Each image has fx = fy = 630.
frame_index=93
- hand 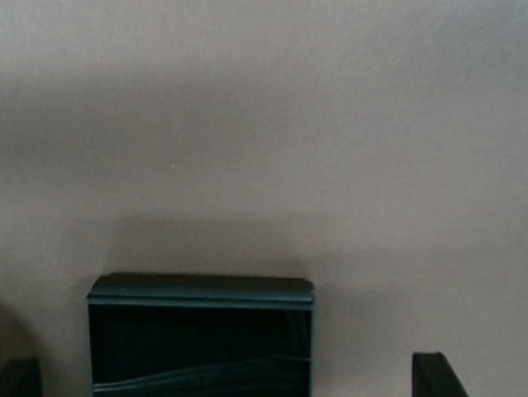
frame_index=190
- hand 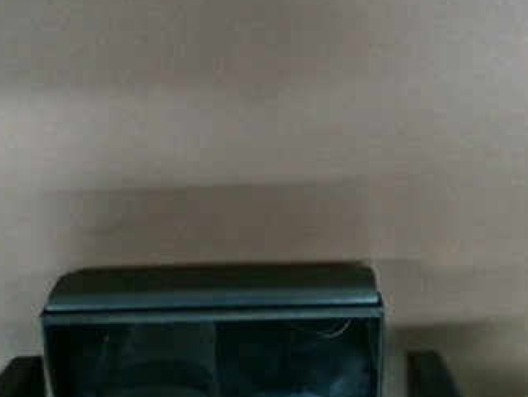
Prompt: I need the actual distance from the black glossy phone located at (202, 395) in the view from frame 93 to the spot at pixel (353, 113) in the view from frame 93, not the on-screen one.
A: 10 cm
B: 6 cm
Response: A

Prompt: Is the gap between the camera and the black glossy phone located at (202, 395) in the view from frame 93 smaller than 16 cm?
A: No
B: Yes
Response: A

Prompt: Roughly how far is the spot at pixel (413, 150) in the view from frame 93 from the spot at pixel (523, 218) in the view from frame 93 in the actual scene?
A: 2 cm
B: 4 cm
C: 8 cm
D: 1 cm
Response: B

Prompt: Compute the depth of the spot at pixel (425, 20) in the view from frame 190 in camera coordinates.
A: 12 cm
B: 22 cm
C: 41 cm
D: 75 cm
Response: A

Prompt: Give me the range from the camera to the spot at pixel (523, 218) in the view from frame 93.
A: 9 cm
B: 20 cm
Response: B

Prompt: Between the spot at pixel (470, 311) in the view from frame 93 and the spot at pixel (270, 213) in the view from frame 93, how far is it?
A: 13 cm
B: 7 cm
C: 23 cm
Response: B

